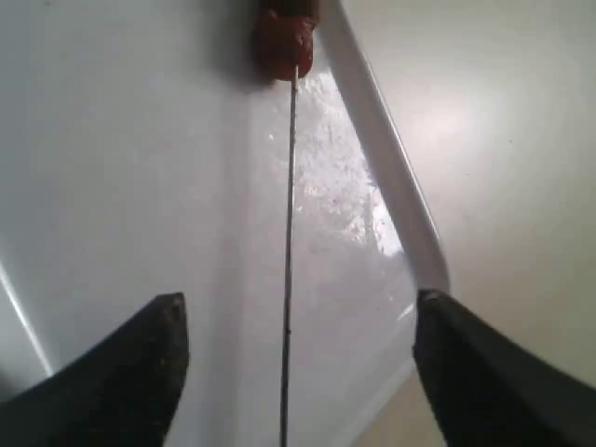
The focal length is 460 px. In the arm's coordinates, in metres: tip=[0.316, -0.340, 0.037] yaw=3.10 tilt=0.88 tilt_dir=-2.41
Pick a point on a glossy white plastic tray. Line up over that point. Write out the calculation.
Glossy white plastic tray: at (143, 160)
Going straight down, the gripper lands at: (205, 319)
Gap right in the image ≈ -0.024 m
Gap up in the image ≈ 0.052 m
Image right, in the arm's axes = (cos(yaw), sin(yaw)) = (cos(3.10), sin(3.10)) = (-0.999, 0.042)
Image up, in the arm's axes = (-sin(yaw), cos(yaw)) = (-0.042, -0.999)
Move = gap right * image right + gap up * image up = -0.024 * (-0.999, 0.042) + 0.052 * (-0.042, -0.999) = (0.022, -0.053) m
Goal = tip + move = (0.316, -0.340) + (0.022, -0.053) = (0.338, -0.393) m
Distance to move = sqrt(0.022^2 + (-0.053)^2) = 0.057 m
Lined up already (within 0.02 m)? 0.057 >= 0.02, so no
